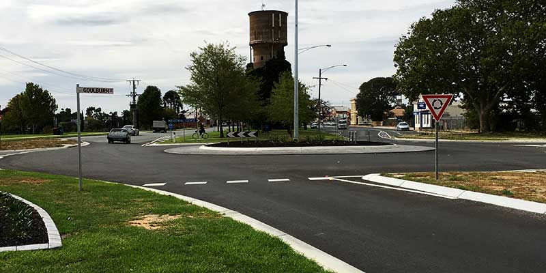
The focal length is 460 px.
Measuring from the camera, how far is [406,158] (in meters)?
21.1

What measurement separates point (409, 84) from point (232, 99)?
59.0ft

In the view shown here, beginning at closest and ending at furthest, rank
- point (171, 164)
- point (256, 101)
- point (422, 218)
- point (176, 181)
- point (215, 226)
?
point (215, 226) < point (422, 218) < point (176, 181) < point (171, 164) < point (256, 101)

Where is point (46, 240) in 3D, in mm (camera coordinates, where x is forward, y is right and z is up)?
(5855, -2879, -1325)

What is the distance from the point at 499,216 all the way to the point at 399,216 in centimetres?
178

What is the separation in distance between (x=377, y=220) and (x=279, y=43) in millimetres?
70694

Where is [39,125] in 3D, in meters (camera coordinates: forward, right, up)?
(70.75, -35.84, 1.73)

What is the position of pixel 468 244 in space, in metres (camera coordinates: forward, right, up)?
(6.45, 2.74, -1.52)

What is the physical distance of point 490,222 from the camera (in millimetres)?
7891

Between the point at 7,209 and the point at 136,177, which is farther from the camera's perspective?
the point at 136,177

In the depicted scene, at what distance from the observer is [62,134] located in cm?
6150

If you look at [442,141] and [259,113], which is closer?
[442,141]

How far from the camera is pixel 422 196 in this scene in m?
10.6

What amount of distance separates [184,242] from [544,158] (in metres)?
19.7

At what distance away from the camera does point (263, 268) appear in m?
5.00

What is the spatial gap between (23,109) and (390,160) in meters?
61.2

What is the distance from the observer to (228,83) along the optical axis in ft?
144

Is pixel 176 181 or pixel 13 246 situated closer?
pixel 13 246

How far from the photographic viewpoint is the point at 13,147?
32344mm

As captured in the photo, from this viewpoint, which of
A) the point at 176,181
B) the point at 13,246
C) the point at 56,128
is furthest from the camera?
the point at 56,128

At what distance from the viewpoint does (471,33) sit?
4481cm

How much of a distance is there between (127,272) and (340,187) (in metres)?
8.04

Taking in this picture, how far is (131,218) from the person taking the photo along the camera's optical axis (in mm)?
7590
